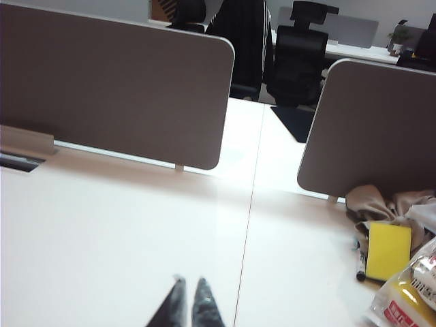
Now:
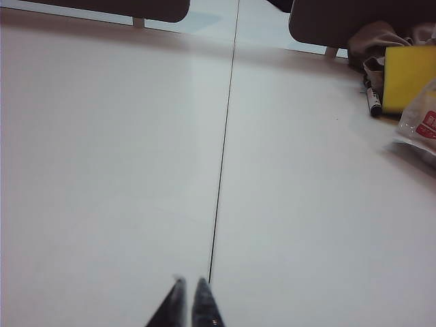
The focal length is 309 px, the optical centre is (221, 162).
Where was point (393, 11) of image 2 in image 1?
[382, 178]
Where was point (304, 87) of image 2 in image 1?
[305, 243]
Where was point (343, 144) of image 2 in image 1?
[328, 314]
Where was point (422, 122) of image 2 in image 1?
[388, 307]
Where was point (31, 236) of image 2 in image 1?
out of view
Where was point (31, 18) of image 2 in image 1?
[99, 161]
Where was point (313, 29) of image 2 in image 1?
[317, 183]
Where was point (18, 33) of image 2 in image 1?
[90, 181]
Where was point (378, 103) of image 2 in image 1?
[363, 269]
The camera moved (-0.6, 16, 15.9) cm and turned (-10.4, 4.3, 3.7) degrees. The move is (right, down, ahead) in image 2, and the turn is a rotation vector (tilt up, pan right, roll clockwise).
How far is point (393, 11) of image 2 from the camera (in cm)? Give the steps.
Same point in image 1: (382, 178)
Lens distortion: small
Without the rotation = (382, 178) rotated by (10.4, -4.3, -3.7) degrees = (354, 113)
Parallax in y = 113 − 11 = 102 px
Pixels from centre = 113 − 162 = -49 px
Depth = (focal length × move down − pixels from centre × move ahead) ÷ parallax = (309 × 16 − (-49) × 15.9) ÷ 102 = (4944 − (-779.1)) ÷ 102 = 5723.1 ÷ 102 = 56.1 cm
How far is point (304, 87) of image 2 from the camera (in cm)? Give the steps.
Same point in image 1: (305, 243)
Lens distortion: small
Without the rotation = (305, 243) rotated by (10.4, -4.3, -3.7) degrees = (282, 180)
Parallax in y = 180 − 87 = 93 px
Pixels from centre = 180 − 162 = 18 px
Depth = (focal length × move down − pixels from centre × move ahead) ÷ parallax = (309 × 16 − 18 × 15.9) ÷ 93 = (4944 − 286.2) ÷ 93 = 4657.8 ÷ 93 = 50.1 cm
